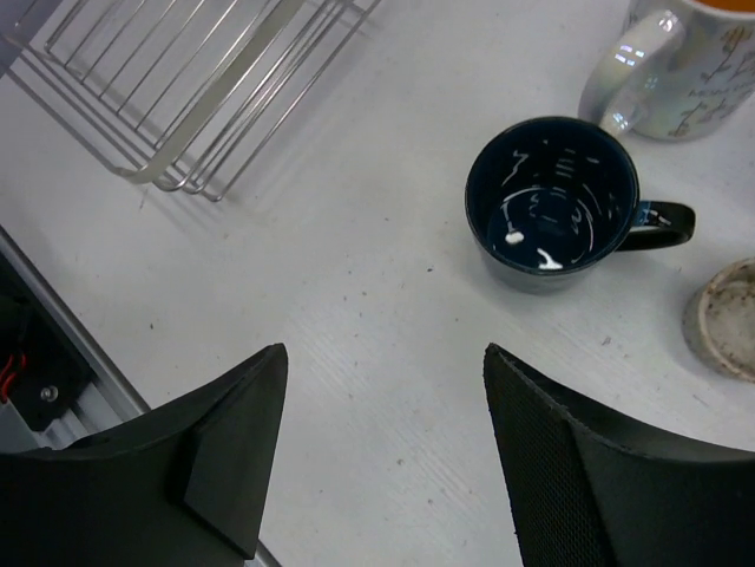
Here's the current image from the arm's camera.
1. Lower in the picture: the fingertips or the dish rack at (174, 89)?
The fingertips are lower in the picture.
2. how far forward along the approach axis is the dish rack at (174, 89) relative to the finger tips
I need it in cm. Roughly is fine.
That'd be 34 centimetres.
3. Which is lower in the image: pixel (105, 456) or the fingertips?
Pixel (105, 456) is lower in the image.
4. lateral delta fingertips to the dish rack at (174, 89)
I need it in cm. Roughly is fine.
20 centimetres to the left, more or less.
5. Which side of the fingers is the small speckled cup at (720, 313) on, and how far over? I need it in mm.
Approximately 208 millimetres to the right.
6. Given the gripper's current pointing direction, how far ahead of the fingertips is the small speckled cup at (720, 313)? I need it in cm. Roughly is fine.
It's 9 centimetres.
